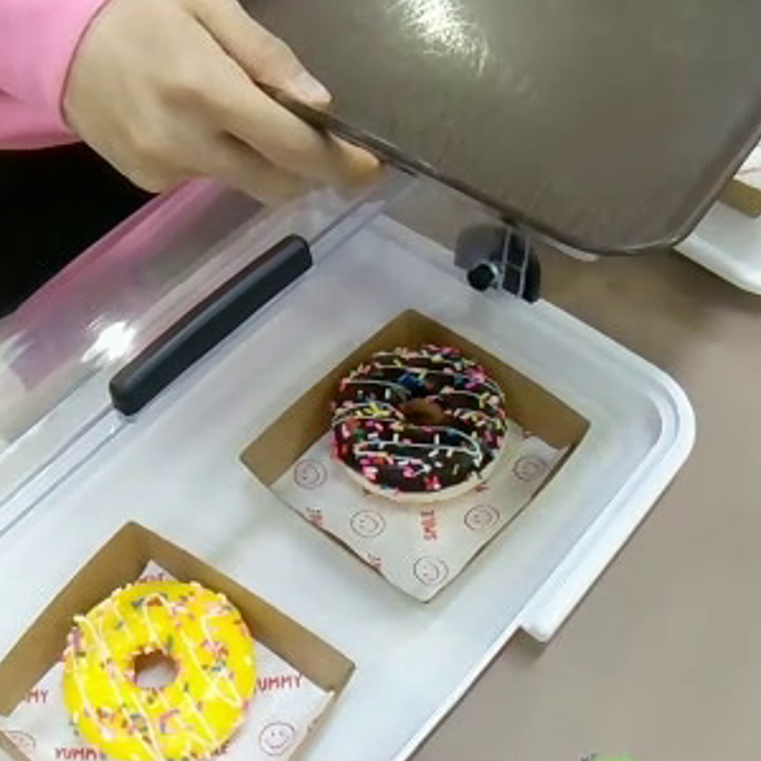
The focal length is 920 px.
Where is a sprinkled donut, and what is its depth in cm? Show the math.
Location: (417, 422)
Endpoints: (331, 422), (506, 422)
Size in the image = 506 - 331 = 175 px
Real size ≈ 9.2 cm
Distance from the camera = focal length * real size / size in the image = 920 * 9.2 / 175 = 48.4 cm
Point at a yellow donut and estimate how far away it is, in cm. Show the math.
Location: (145, 726)
Endpoints: (64, 674), (254, 674)
Size in the image = 254 - 64 = 190 px
Real size ≈ 9.1 cm
Distance from the camera = focal length * real size / size in the image = 920 * 9.1 / 190 = 44.1 cm
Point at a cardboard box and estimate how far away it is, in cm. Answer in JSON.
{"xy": [254, 759], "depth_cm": 42.7}
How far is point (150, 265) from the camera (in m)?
0.35
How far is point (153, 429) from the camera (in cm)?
52.8
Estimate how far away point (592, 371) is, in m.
0.51
